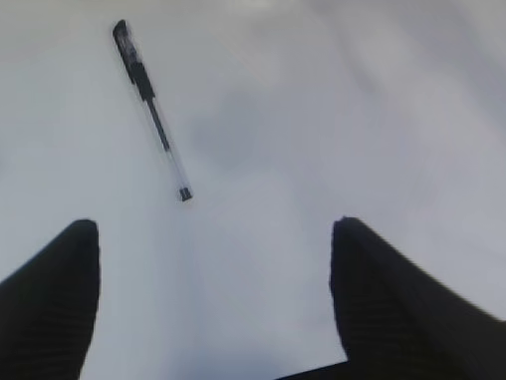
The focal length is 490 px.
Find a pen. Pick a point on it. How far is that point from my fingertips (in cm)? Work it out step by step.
Where the fingertips would meet: pixel (217, 253), depth ≈ 12.0 cm
Pen: pixel (134, 68), depth ≈ 37.9 cm
Forward = object depth − fingertip depth = 37.9 − 12.0 = 25.9 cm
Right of the fingertips ≈ -5.9 cm
Down from the fingertips ≈ -7.5 cm
Straight-line distance = √(forward² + right² + down²) = √(25.9² + (-5.9)² + (-7.5)²) = 27.6 cm
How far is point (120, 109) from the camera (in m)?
0.37
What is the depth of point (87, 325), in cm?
10.8
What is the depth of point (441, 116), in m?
0.42
